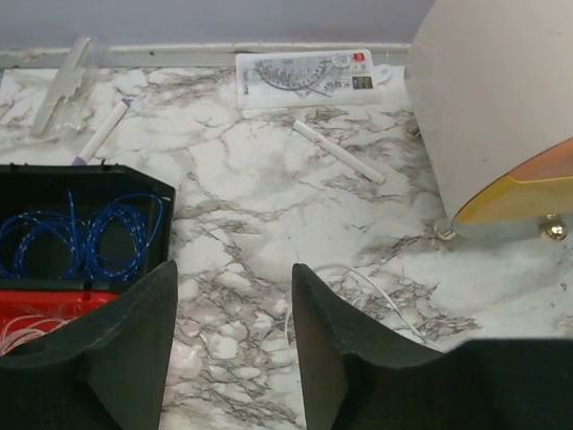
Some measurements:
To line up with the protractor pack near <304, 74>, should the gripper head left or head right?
right
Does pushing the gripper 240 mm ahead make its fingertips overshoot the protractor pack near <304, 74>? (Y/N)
N
